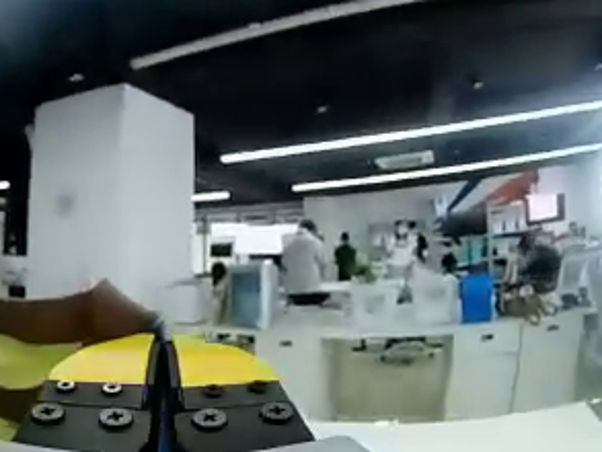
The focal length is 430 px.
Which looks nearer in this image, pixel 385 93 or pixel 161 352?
pixel 161 352

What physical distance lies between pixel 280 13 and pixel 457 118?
2893 millimetres

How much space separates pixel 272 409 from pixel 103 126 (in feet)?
11.064

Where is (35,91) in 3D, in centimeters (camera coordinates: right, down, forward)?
(-231.4, -116.8, 319.7)

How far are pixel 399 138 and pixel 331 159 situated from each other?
35.55 inches

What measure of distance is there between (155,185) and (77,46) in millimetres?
1265

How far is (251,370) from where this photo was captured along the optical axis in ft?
0.314

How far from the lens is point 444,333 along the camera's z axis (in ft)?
7.506

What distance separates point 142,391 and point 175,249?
3546 mm

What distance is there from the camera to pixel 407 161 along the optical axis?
5.649 metres

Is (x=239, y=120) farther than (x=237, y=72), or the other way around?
(x=239, y=120)

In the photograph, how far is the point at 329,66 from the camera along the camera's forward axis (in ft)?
11.581

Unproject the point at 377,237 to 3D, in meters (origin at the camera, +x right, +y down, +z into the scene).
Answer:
(1.047, 0.174, 5.926)

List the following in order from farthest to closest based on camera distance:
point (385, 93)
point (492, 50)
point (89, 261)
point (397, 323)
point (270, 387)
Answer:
1. point (385, 93)
2. point (492, 50)
3. point (89, 261)
4. point (397, 323)
5. point (270, 387)

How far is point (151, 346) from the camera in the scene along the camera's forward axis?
10.0 cm

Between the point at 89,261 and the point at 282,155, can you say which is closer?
the point at 89,261

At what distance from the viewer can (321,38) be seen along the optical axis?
10.088 feet

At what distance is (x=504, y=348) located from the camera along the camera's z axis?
7.114ft

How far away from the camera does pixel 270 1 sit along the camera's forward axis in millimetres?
2617

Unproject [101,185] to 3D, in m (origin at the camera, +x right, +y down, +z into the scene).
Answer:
(-1.457, -0.277, 2.958)

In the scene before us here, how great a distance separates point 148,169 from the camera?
10.554ft

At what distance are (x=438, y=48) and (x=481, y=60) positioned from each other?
1.806 feet

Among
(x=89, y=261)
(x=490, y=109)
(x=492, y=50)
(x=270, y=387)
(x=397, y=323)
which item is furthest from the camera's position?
(x=490, y=109)
